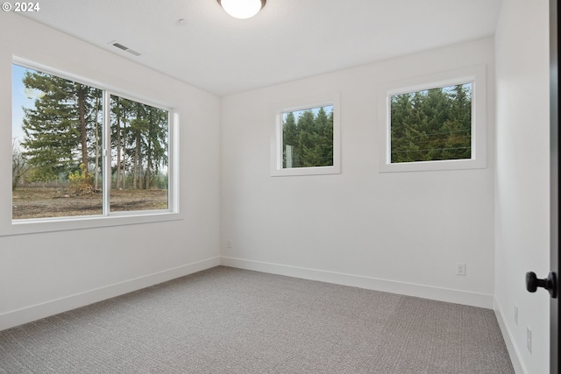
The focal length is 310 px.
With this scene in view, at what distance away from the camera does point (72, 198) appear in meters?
3.17

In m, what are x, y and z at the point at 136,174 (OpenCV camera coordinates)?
(-1.81, -0.15, 3.84)

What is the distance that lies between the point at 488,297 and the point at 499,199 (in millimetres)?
1029

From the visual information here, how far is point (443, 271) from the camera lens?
3240 mm

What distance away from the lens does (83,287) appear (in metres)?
3.09

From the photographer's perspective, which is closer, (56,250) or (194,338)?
(194,338)

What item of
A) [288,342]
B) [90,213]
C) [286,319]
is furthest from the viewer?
[90,213]

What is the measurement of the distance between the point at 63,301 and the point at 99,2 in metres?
2.70

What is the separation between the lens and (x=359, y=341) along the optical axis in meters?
2.36

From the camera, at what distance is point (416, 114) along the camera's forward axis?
11.5 ft

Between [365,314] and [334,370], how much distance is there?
0.99m

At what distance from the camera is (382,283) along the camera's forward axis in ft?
11.7

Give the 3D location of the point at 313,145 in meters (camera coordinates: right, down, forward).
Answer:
(0.45, -0.56, 4.19)

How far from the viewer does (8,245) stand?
2586 mm

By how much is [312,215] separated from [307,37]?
214 centimetres

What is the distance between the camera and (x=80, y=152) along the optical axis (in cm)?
325

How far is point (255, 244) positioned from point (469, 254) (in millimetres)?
2704

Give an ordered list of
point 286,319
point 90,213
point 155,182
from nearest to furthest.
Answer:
point 286,319
point 90,213
point 155,182

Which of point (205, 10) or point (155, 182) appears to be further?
point (155, 182)

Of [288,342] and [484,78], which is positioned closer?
[288,342]

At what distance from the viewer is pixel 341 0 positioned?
247 centimetres

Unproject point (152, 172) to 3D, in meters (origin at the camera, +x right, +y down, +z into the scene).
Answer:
(-1.70, -0.19, 4.04)

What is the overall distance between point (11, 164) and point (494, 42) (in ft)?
15.1
